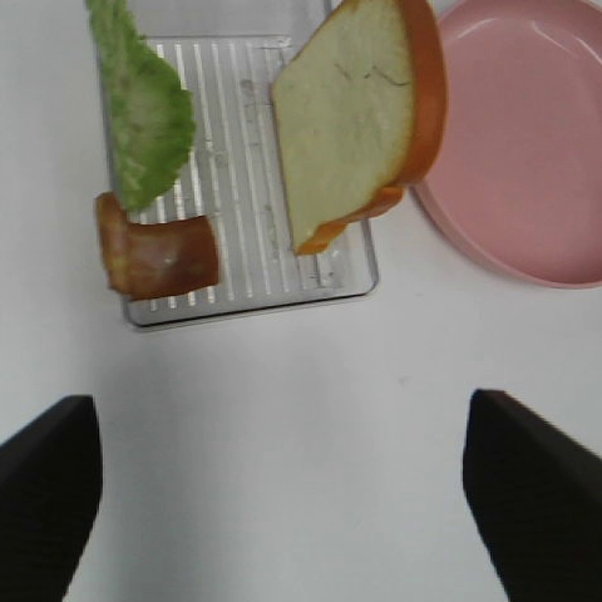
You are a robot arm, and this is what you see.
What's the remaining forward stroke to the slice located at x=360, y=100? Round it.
Still 20 cm.
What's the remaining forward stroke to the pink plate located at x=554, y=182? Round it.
Still 31 cm.
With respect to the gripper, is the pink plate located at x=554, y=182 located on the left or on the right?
right
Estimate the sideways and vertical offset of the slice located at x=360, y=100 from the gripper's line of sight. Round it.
I'd say 4 cm right and 4 cm up.
